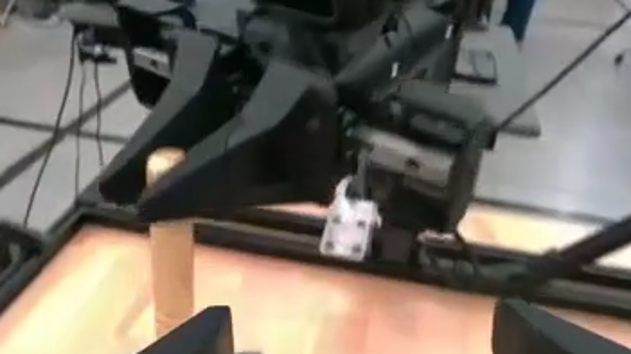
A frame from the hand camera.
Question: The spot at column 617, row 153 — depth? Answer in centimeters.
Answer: 291.0 cm.

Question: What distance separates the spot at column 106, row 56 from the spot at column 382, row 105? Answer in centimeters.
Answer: 90.1 cm.

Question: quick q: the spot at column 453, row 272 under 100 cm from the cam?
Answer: Yes.

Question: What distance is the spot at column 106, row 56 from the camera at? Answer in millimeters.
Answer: 1020 mm.

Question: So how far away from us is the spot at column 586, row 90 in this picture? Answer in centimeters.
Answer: 368.5 cm.

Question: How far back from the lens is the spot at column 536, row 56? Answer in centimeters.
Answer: 419.8 cm.

